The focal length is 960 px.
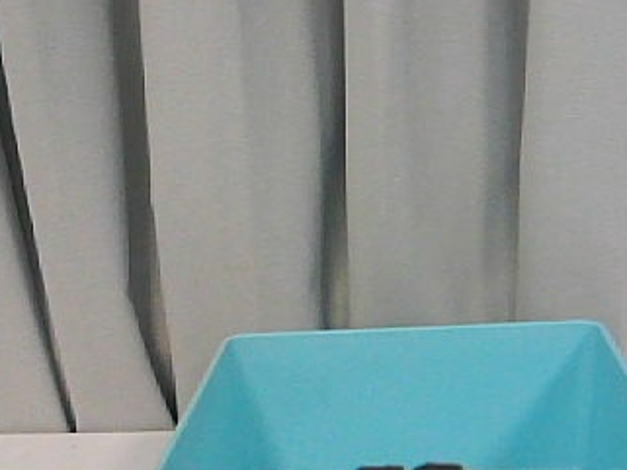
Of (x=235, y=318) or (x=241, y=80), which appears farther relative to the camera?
(x=235, y=318)

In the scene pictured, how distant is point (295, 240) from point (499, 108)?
0.158 m

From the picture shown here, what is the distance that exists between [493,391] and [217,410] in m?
0.172

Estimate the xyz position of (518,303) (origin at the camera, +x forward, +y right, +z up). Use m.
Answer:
(0.634, 0.137, -0.045)

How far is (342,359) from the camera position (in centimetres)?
59.3

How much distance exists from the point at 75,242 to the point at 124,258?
0.109 ft

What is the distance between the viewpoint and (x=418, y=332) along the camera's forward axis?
0.584m

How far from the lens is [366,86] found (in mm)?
598

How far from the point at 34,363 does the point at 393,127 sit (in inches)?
12.30

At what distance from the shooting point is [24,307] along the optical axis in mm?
691

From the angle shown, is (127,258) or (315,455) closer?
(315,455)

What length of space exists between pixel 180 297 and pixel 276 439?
0.122m

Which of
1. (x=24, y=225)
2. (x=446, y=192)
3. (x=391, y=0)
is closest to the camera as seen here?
(x=391, y=0)

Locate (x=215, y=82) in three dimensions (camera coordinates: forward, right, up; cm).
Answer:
(60.6, -5.9, 9.2)

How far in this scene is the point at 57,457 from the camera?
683 millimetres

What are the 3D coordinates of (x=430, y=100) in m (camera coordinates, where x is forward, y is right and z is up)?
(0.608, 0.074, 0.085)

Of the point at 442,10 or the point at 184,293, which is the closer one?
the point at 442,10

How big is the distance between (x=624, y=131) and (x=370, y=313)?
20.2cm

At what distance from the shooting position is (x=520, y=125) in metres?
0.621

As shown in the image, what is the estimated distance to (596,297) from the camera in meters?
0.621

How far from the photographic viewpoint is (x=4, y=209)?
0.670 metres

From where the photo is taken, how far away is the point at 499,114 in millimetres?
616

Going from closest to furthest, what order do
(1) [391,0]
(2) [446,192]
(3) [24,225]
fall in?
(1) [391,0] < (2) [446,192] < (3) [24,225]
